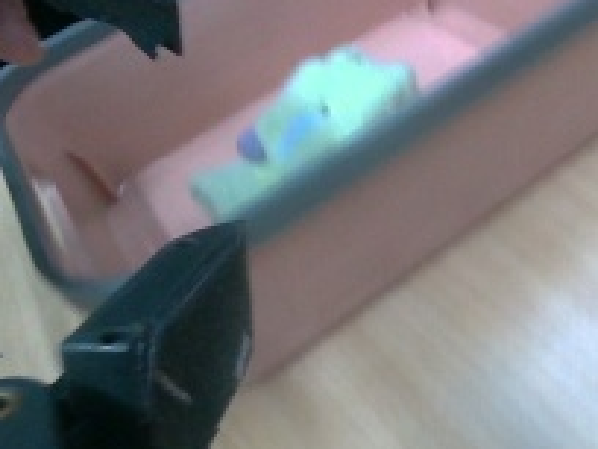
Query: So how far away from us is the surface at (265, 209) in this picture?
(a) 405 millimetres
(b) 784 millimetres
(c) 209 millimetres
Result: c
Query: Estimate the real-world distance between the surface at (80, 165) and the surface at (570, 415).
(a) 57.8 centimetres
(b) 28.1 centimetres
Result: b
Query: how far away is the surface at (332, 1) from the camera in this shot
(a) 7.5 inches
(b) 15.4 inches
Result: b
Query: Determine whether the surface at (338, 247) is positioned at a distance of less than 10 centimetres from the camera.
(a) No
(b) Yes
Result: a
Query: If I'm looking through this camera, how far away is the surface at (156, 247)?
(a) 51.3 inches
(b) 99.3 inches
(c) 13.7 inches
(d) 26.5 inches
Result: c
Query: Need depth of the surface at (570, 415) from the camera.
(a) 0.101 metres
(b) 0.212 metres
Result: b
